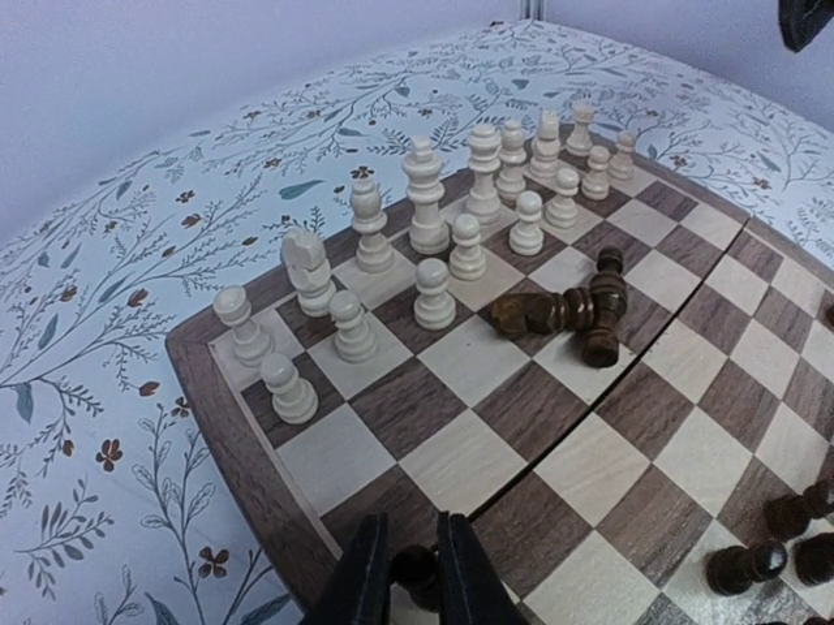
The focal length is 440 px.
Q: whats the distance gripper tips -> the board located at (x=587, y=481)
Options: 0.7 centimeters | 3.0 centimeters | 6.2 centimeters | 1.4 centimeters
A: 6.2 centimeters
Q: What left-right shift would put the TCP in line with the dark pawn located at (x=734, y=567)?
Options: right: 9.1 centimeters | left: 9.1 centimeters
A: right: 9.1 centimeters
